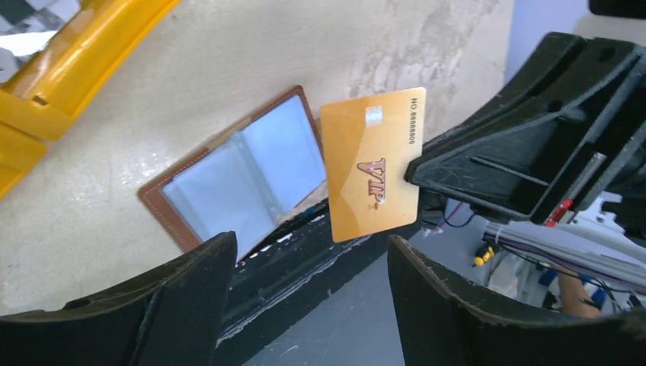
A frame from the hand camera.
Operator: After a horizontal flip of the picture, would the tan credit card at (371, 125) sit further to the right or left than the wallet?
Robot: left
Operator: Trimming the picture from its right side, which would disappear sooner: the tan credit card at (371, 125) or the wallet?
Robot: the tan credit card
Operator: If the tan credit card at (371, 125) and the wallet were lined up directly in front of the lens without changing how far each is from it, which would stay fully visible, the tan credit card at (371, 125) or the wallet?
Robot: the tan credit card
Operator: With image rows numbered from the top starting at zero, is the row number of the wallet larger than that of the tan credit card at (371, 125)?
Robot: yes
